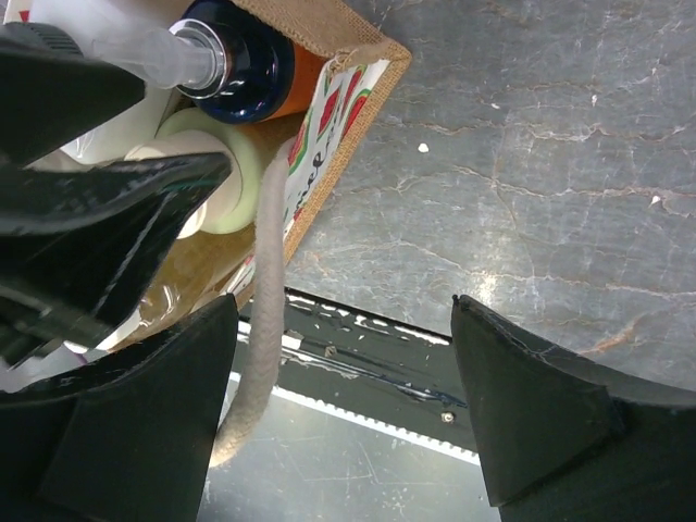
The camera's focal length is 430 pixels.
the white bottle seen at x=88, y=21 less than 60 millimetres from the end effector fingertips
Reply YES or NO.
NO
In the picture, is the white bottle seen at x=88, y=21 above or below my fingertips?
above
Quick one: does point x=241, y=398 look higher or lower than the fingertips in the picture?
lower
